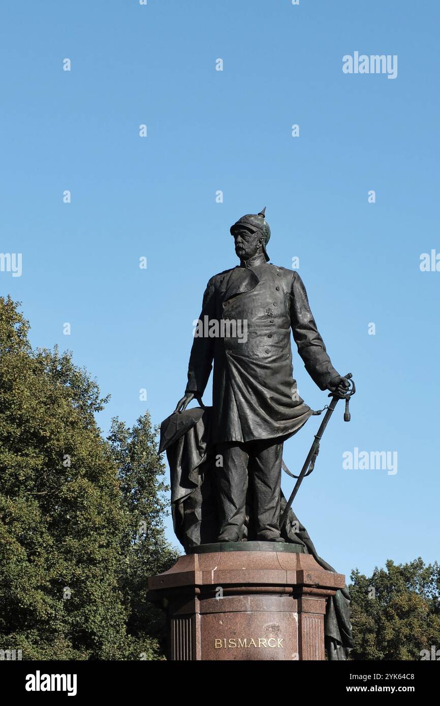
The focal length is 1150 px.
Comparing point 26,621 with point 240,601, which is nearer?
point 240,601

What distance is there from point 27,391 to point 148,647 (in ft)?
31.9

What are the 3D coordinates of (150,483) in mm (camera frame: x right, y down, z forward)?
(-2538, 4787, 41938)

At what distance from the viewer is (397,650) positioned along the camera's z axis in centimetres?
5550

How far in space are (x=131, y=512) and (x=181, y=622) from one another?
29.3m

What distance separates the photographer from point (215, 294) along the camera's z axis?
1348 cm

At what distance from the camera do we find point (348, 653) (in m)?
13.4

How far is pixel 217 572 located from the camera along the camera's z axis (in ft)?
38.4

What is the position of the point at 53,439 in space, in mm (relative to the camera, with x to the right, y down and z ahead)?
(-4642, 2409, 31875)

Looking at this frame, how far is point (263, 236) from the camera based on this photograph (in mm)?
13570

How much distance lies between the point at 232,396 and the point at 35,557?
19701 millimetres

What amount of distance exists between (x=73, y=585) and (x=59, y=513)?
80.2 inches

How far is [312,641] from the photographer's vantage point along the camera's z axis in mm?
11898

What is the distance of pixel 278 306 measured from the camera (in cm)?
1317

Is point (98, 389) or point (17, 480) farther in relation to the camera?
point (98, 389)

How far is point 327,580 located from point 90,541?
2075 centimetres

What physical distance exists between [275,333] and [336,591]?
296cm

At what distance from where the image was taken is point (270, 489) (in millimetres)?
12695

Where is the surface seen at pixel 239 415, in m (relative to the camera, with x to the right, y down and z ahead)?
(0.22, 0.69, 12.67)

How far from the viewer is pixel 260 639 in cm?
1156

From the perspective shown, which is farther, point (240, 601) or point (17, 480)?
point (17, 480)
